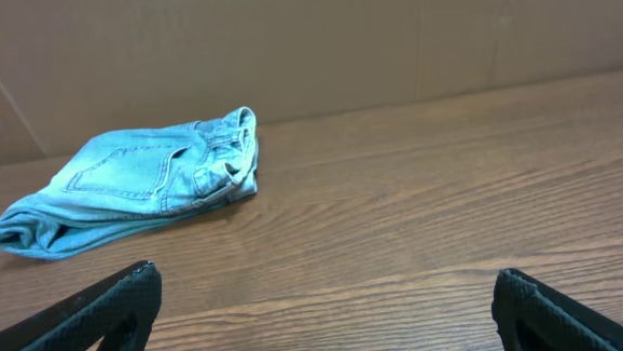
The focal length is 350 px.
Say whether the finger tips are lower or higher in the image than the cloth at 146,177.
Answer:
In the image, the finger tips appear lower than the cloth at 146,177.
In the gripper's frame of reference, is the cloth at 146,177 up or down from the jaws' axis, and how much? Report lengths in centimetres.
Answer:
It's 14.3 centimetres down.
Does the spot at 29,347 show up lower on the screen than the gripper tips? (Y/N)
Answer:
Y.
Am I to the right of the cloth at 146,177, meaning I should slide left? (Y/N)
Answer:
Y
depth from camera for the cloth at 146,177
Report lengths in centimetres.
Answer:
Depth: 43.7 centimetres.
